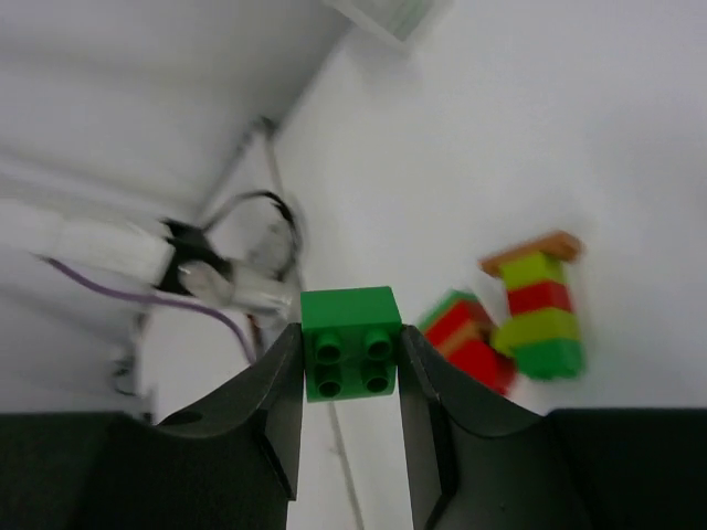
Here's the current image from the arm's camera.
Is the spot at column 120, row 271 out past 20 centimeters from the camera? Yes.
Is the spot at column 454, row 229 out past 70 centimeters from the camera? No.
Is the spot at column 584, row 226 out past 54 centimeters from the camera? No.
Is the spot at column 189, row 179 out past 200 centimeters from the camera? No.
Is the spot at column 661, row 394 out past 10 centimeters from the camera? Yes.
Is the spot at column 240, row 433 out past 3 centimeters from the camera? Yes.
